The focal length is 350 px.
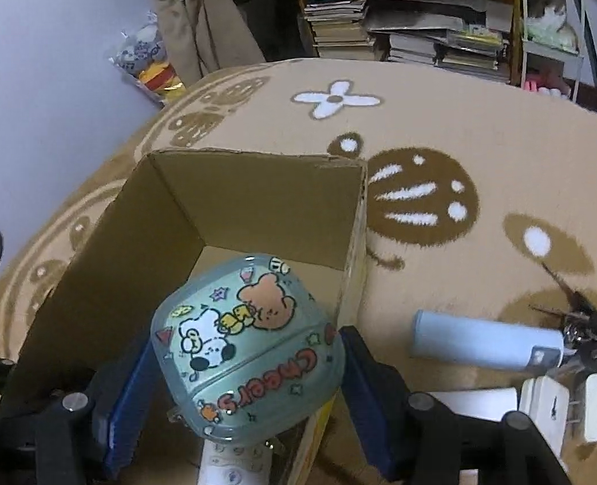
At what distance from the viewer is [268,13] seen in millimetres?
1069

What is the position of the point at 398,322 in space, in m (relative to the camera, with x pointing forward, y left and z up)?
(0.238, -0.071, -0.055)

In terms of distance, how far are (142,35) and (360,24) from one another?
75.2 centimetres

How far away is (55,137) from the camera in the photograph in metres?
0.96

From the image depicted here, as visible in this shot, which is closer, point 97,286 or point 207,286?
point 207,286

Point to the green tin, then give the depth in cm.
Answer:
[244,342], 9.0 cm

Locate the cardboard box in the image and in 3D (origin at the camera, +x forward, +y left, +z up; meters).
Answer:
[249,205], at (0.237, 0.033, 0.025)

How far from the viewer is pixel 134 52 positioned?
3.261 feet

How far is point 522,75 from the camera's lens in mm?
823

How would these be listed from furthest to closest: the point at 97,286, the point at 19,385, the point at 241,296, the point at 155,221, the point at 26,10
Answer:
the point at 26,10 > the point at 155,221 > the point at 97,286 > the point at 19,385 > the point at 241,296

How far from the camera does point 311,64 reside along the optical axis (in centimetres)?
51.1

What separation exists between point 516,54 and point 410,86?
737 mm

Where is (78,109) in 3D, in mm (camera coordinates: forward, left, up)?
(1001, 758, 477)

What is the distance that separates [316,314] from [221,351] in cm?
2.9

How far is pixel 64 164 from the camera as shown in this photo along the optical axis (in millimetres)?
1027

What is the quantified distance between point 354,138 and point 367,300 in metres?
0.18

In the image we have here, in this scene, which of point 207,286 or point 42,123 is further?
point 42,123

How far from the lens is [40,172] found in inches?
37.67

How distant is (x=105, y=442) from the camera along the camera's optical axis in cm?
6.1
